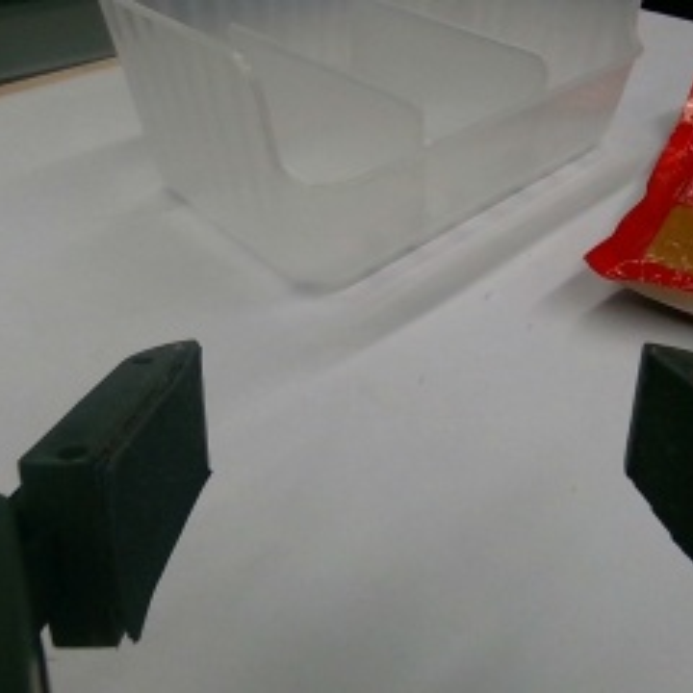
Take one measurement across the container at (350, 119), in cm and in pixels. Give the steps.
Actual size ≈ 22.2 cm
Edges: (148, 144), (593, 144)
Size in pixels = 593 − 148 = 445 px
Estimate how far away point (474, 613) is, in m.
0.163
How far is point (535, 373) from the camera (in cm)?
22.4
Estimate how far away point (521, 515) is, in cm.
18.4
